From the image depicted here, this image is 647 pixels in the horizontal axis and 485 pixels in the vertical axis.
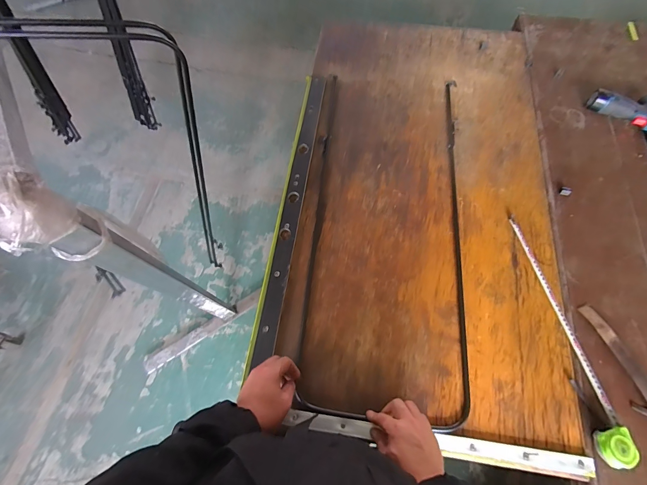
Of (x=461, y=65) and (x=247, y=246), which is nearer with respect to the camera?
(x=461, y=65)

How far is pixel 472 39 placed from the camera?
102.0 cm

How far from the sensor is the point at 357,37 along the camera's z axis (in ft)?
3.361

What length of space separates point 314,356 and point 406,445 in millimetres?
229

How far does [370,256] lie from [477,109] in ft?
1.796

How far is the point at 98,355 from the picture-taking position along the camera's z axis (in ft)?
4.479

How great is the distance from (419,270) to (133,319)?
133.2 centimetres

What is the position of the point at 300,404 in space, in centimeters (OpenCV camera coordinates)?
(-4.4, 31.3, 61.8)

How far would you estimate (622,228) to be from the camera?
74.3 cm

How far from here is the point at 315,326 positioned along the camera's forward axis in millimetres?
674

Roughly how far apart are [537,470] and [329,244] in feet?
1.868

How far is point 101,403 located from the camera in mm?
1294

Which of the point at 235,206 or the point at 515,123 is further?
the point at 235,206

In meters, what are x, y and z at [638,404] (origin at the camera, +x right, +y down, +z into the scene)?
(0.585, 0.301, 0.592)

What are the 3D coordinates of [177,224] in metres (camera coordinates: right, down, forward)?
(-0.729, -0.092, 1.589)

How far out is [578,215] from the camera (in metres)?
0.758

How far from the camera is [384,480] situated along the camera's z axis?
33.0 cm

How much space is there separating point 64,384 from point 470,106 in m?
1.811

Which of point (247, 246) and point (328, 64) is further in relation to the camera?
point (247, 246)

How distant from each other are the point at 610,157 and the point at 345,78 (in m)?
0.742

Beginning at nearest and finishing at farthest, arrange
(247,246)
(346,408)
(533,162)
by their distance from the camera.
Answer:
1. (346,408)
2. (533,162)
3. (247,246)

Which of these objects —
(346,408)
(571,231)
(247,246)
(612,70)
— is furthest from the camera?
(247,246)

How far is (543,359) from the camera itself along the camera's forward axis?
63.4cm
